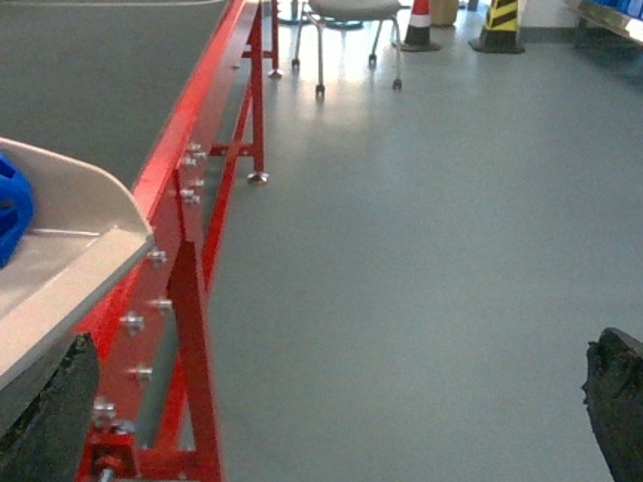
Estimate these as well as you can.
is the point at column 46, row 457 behind the point at column 57, row 119 depth-wise
True or false?
Answer:
False
Verify: the point at column 5, row 148 has smaller depth from the camera than the point at column 200, row 146. True or false?
Answer:
True
is the point at column 17, row 95 more distant from the lens than the point at column 209, row 435
True or false?
Answer:
False
From the viewpoint of this shot, is the point at column 96, row 302 under 17 inches away? True or false?
Answer:
True
Estimate the distance that separates the point at column 17, row 95 and the point at column 5, row 148. [inches] Roughly is fine. Leave out the unit.
Answer:
26
